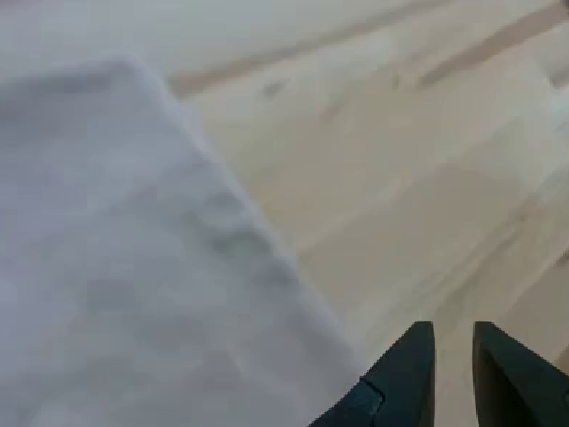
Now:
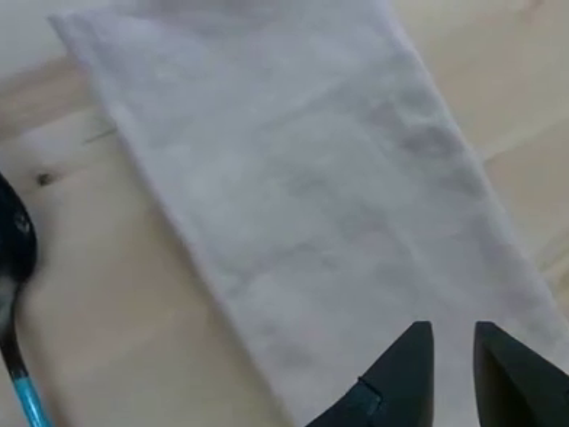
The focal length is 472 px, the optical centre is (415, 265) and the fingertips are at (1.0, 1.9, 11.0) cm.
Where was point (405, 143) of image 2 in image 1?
[211, 244]
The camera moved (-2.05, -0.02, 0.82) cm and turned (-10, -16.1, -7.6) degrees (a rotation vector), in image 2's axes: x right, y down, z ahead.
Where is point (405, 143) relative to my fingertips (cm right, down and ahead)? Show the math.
Match in image 1: (211, 244)
Lens distortion: small
Without the rotation = (211, 244) rotated by (10, 16.1, 7.6) degrees = (361, 147)
Disparity in x = 361 - 405 = -44 px
Pixels from centre = 361 - 415 = -54 px
Depth = (focal length × move right - pixels from centre × move ahead) / disparity = (472 × (-2.05) - (-54) × 0.82) / (-44) = (-967.6 - (-44.28)) / (-44) = -923.32 / (-44) = 21.0 cm
Right of the camera = (x - centre x) × depth / focal length = (405 - 415) × 21.0 / 472 = -0.4 cm
Down from the camera = (y - centre y) × depth / focal length = (143 - 265) × 21.0 / 472 = -5.4 cm
From the fingertips = (right, down, depth) - fingertips = (-0.4, -5.4, 21.0) - (1.0, 1.9, 11.0) = (-1.4, -7.3, 10.0) cm
Is that point where the fingertips would close? no
